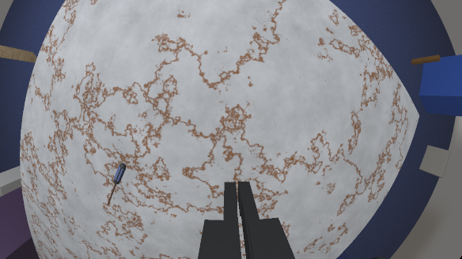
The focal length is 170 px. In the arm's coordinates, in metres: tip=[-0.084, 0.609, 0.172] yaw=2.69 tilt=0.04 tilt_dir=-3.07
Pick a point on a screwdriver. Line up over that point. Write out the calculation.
Screwdriver: at (118, 178)
Going straight down, the gripper lands at: (231, 159)
Gap right in the image ≈ -0.170 m
Gap up in the image ≈ -0.035 m
Image right, in the arm's axes = (cos(yaw), sin(yaw)) = (cos(2.69), sin(2.69)) = (-0.900, 0.436)
Image up, in the arm's axes = (-sin(yaw), cos(yaw)) = (-0.436, -0.900)
Move = gap right × image right + gap up × image up = -0.170 × (-0.900, 0.436) + (-0.035) × (-0.436, -0.900) = (0.168, -0.043) m
Goal = tip + move = (-0.084, 0.609) + (0.168, -0.043) = (0.084, 0.566) m
Length of the move = √(0.168² + (-0.043)²) = 0.173 m
Lined up before the move (within 0.02 m)? 0.173 ≥ 0.02, so no
